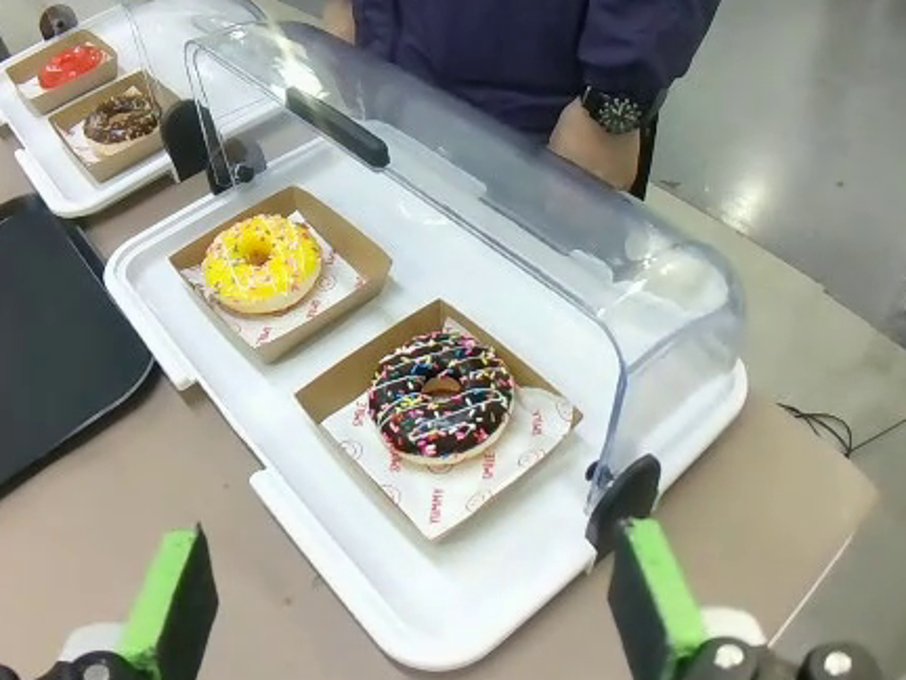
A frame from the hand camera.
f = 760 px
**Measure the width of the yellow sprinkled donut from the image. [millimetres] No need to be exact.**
87 mm

